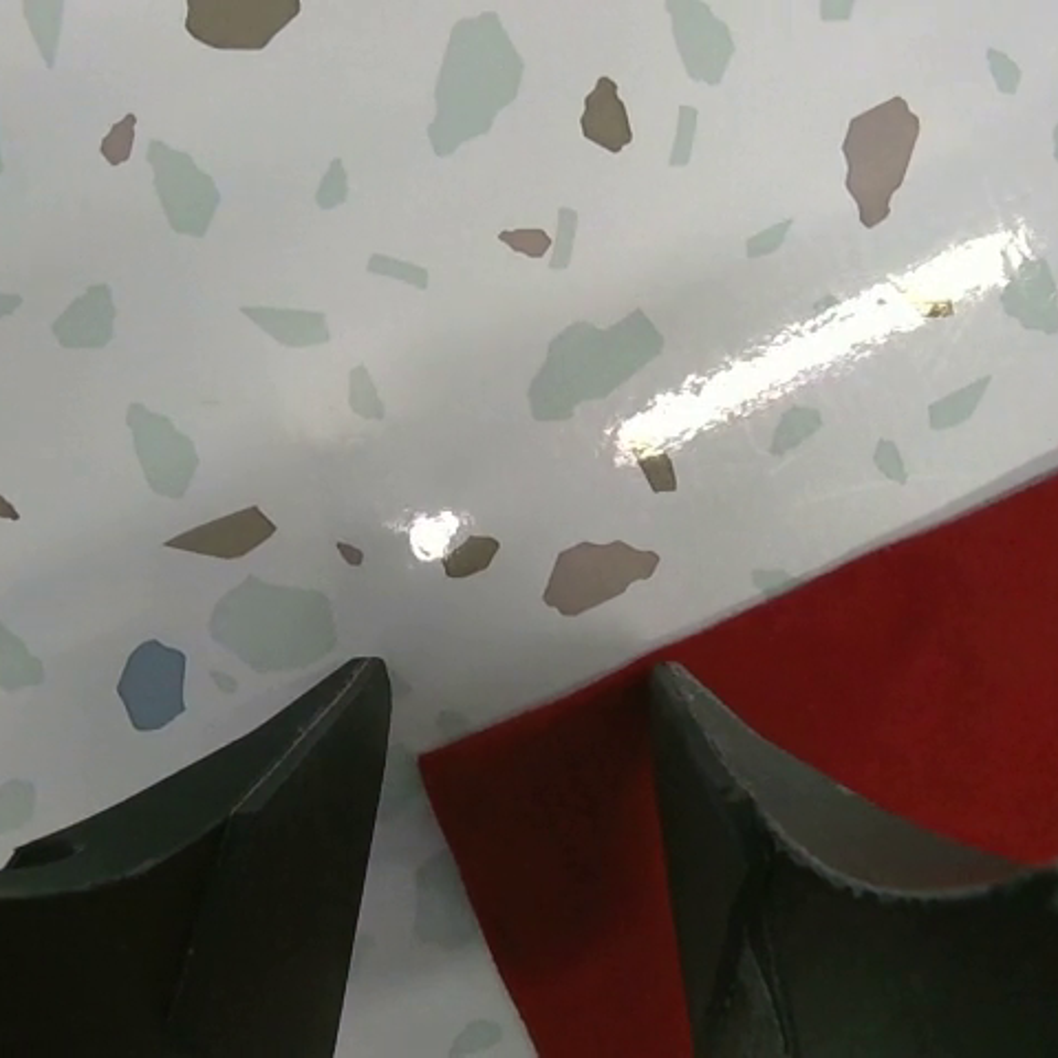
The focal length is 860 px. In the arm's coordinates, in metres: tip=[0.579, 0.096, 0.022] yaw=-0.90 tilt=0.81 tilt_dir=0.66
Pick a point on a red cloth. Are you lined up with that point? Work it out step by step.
Red cloth: pixel (1026, 677)
Going straight down, the gripper lands at: (516, 672)
Offset right in the picture ~ 0.094 m
Offset up in the picture ~ -0.001 m
Picture right, in the arm's axes = (cos(yaw), sin(yaw)) = (cos(-0.90), sin(-0.90)) = (0.622, -0.783)
Picture up, in the arm's axes = (-sin(yaw), cos(yaw)) = (0.783, 0.622)
Move = offset right * picture right + offset up * picture up = 0.094 * (0.622, -0.783) + (-0.001) * (0.783, 0.622) = (0.058, -0.074) m
New position = tip + move = (0.579, 0.096) + (0.058, -0.074) = (0.637, 0.022) m
Distance to move = sqrt(0.058**2 + (-0.074)**2) = 0.094 m
Lined up (within 0.02 m)? 0.094 >= 0.02, so no
